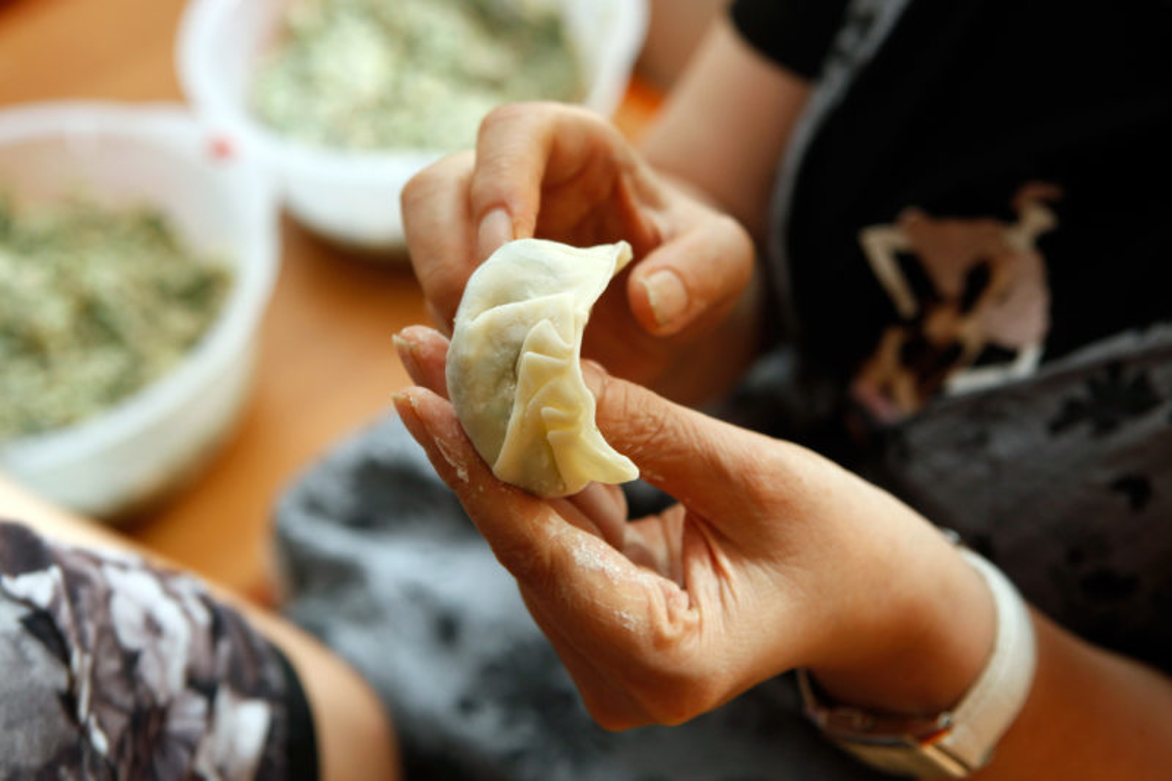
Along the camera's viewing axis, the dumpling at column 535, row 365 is 11.9in out.
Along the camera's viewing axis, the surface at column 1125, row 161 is 16.2in out.
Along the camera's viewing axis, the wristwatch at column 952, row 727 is 14.4in out.
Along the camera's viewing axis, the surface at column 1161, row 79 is 15.8in out.
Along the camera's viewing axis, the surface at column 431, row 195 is 13.8in out.
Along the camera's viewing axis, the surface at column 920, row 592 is 13.6in out.
